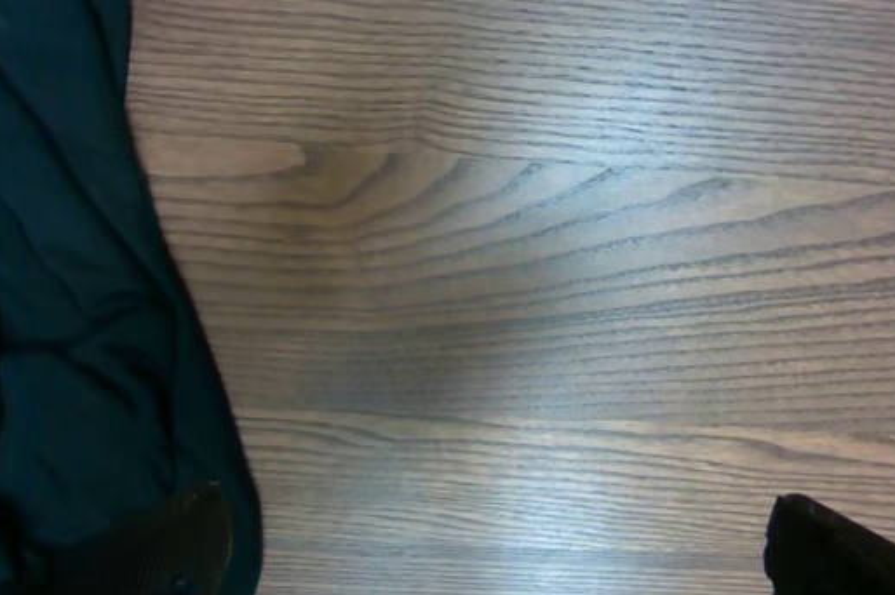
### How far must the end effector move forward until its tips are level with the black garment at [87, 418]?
0.136 meters.

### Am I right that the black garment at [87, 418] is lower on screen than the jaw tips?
No.

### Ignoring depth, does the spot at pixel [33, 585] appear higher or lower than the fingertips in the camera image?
Lower.

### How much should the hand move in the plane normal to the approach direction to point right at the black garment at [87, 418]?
Left by 0.187 meters, down by 0.081 meters.

